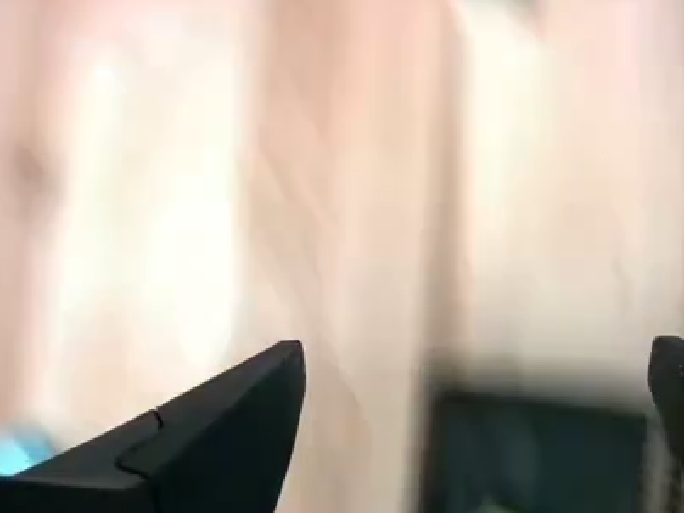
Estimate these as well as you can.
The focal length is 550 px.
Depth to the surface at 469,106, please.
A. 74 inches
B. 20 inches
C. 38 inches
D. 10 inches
D
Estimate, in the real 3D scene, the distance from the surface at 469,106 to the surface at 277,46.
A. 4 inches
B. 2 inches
A
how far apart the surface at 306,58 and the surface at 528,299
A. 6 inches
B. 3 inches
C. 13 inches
A
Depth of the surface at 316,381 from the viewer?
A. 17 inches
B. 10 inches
B
